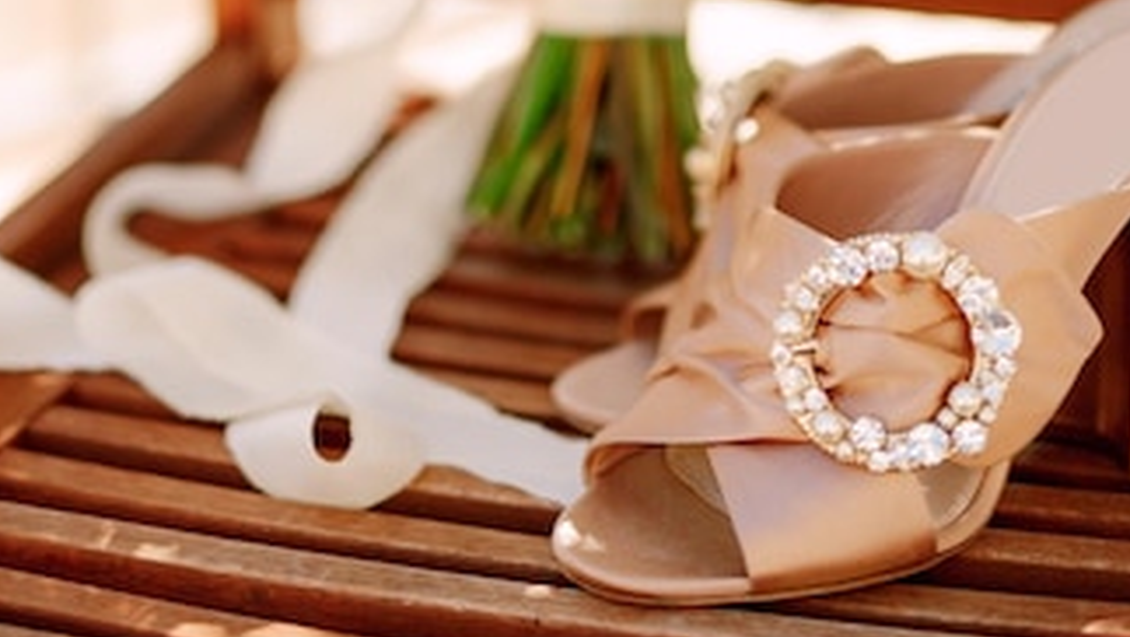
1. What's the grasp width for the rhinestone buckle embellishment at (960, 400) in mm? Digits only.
54
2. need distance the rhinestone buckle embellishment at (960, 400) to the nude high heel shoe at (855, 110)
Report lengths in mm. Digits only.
142
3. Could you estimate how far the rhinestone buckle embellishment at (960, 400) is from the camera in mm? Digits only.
881
